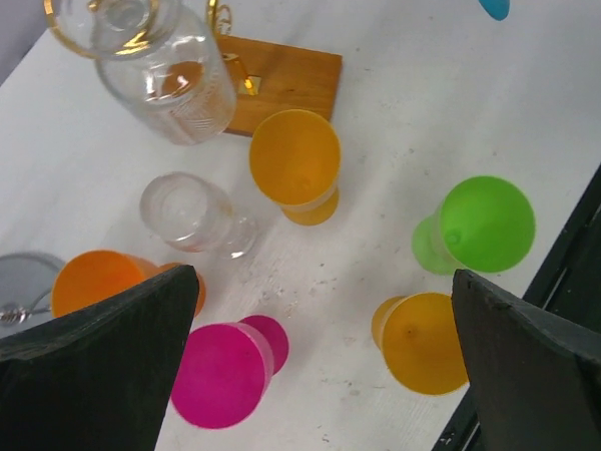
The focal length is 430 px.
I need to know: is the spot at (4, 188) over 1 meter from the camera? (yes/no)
No

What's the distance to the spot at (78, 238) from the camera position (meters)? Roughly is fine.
It's 0.56 meters away.

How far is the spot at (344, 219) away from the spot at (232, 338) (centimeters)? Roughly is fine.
Just about 22 centimeters.

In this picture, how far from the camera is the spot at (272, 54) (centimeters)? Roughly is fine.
Around 55 centimeters.

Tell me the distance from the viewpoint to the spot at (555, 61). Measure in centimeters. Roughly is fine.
I'd estimate 53 centimeters.

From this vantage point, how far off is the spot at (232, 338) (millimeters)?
I'd say 359 millimeters.

